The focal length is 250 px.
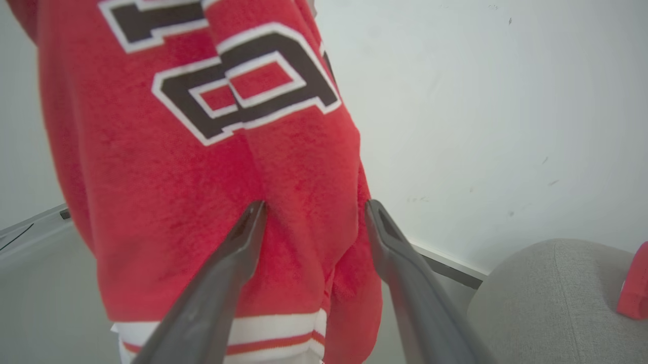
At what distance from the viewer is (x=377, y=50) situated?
1.691 feet

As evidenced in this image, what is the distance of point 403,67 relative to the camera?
19.95 inches

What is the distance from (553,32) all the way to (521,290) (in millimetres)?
407

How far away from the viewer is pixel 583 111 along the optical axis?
0.391 metres

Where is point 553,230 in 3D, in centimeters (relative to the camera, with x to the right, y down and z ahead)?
(47.5, 6.4, 49.9)

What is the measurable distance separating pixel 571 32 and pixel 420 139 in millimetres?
289

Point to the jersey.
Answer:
(202, 177)

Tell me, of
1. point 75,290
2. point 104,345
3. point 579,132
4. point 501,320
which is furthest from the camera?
point 75,290

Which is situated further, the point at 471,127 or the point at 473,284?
the point at 473,284

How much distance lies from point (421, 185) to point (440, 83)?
230 millimetres

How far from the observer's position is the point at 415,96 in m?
0.520

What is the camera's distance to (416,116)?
53.7cm

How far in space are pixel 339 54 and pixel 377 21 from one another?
0.341 feet

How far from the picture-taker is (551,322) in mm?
284

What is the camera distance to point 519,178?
19.29 inches

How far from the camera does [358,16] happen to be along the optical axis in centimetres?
50.4

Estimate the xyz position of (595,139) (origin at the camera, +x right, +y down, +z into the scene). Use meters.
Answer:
(0.463, -0.104, 0.400)
